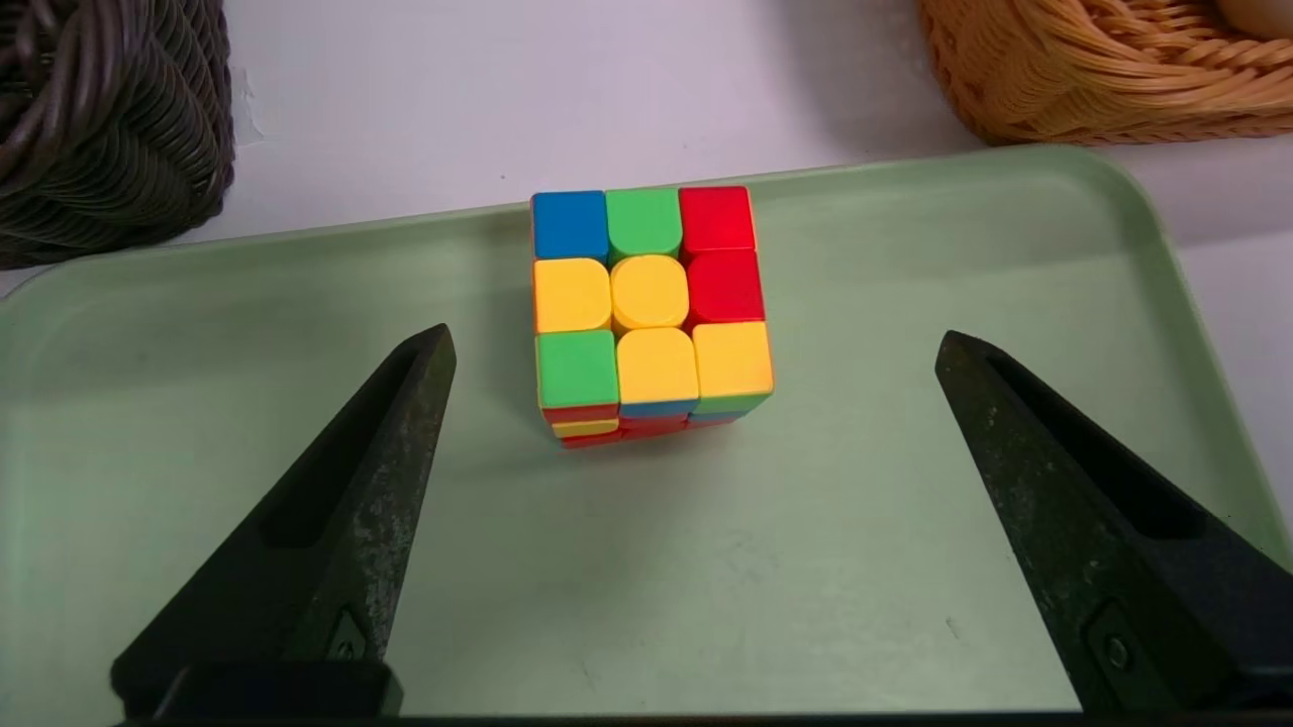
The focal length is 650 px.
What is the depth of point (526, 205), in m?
0.213
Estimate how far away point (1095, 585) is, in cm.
8.1
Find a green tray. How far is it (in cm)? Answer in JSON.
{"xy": [909, 566], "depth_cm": 19.9}
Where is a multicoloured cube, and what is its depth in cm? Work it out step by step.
Location: (648, 303)
Edges: (535, 322), (764, 309)
Apparent span = sqrt((764 - 535)^2 + (322 - 309)^2) = 229 px
Real span: about 5.5 cm
Distance from the camera = focal length * real span / apparent span = 650 * 5.5 / 229 = 15.6 cm
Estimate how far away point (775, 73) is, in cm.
24.8
